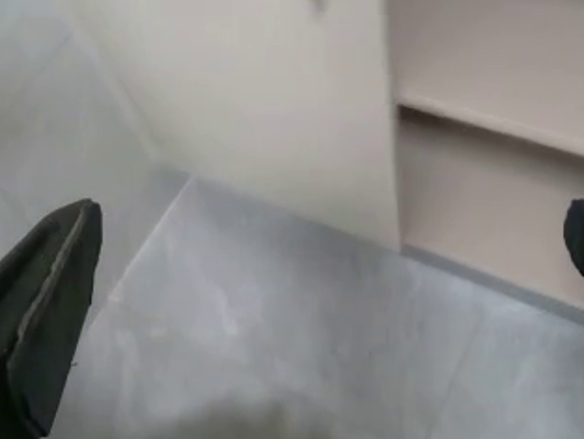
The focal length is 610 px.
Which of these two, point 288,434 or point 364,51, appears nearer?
point 364,51

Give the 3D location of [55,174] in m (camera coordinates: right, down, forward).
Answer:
(-0.316, -0.060, 0.818)

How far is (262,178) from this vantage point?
32.90 inches

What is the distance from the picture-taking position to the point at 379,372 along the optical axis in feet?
2.746

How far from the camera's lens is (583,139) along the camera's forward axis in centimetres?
51.8

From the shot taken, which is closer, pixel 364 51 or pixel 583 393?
pixel 364 51

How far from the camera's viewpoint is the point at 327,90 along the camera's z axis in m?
0.595

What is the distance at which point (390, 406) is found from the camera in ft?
2.677

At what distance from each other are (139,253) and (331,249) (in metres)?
0.326

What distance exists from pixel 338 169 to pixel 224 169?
0.217 metres

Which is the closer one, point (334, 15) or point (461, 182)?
point (334, 15)

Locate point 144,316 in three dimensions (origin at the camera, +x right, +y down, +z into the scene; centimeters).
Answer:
(-23.4, 15.4, 97.1)

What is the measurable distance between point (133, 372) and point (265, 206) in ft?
1.089

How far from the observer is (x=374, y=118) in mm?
595

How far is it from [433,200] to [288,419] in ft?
1.188

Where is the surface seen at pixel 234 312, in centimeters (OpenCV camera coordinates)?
(-8.8, 14.2, 93.2)

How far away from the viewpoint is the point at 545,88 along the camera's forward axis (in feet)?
1.808

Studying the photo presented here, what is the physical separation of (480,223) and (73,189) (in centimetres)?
55.4

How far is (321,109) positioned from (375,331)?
369mm

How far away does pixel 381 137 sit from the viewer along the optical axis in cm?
61.6

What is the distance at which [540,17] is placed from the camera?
1.920 ft
